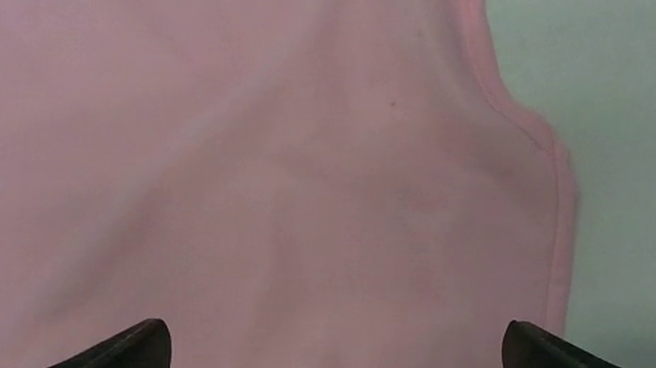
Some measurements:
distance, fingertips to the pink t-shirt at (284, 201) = 17.3 centimetres.
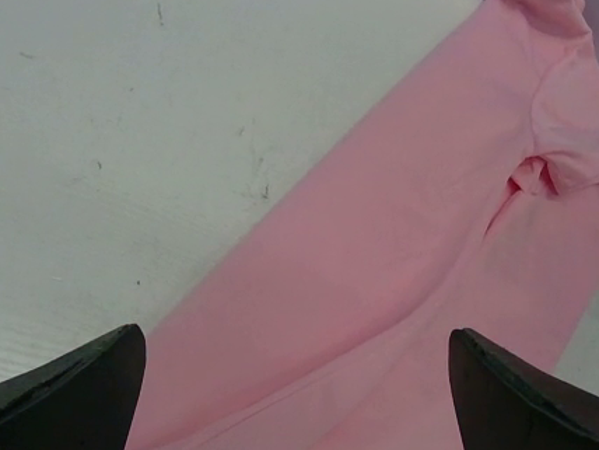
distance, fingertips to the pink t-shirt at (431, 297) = 23.4 centimetres.
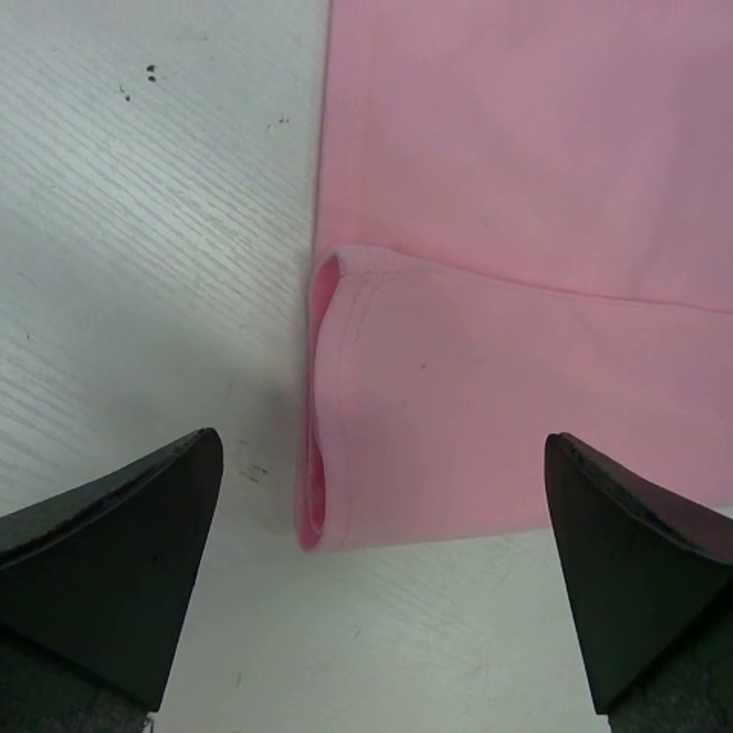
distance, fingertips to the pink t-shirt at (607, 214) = 17.2 centimetres.
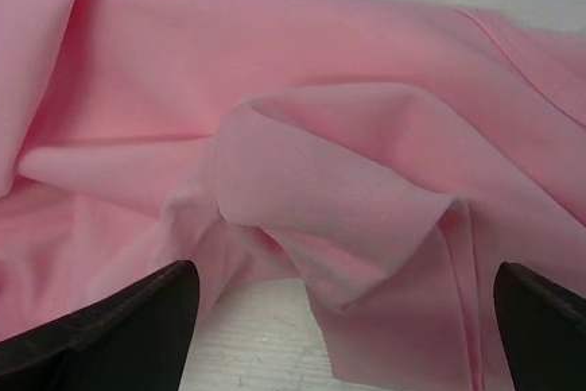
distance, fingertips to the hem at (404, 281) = 3.0 centimetres.
